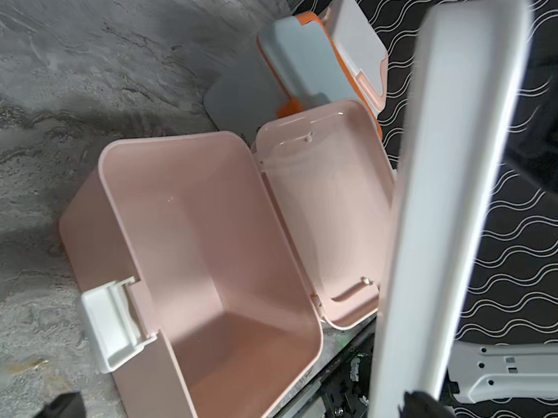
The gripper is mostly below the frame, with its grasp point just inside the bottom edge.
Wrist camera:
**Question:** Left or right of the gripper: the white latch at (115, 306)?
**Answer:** Pretty sure it's left.

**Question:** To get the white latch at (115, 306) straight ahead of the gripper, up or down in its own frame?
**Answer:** You'd move down.

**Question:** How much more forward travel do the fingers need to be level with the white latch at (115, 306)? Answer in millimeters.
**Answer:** About 99 millimeters, forward only.

